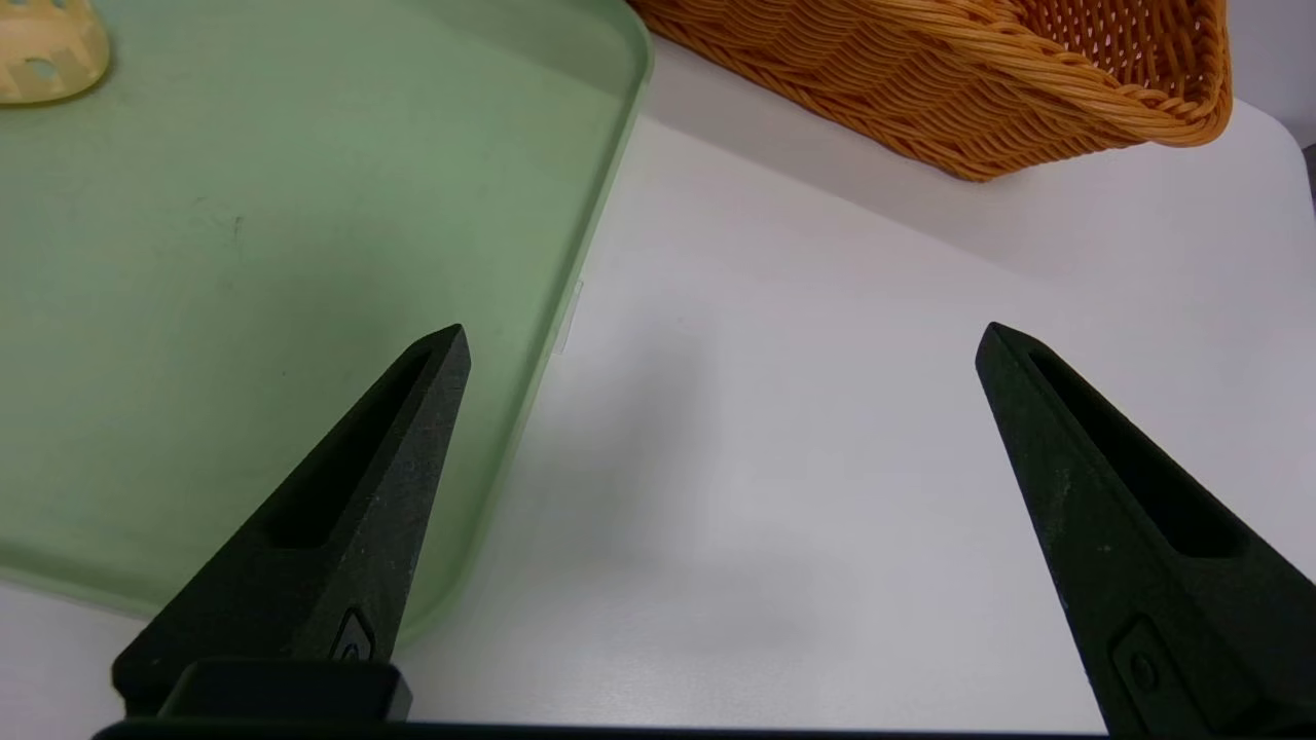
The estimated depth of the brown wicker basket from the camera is 258 mm.
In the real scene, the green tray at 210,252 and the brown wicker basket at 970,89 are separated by 277 mm, point to point.
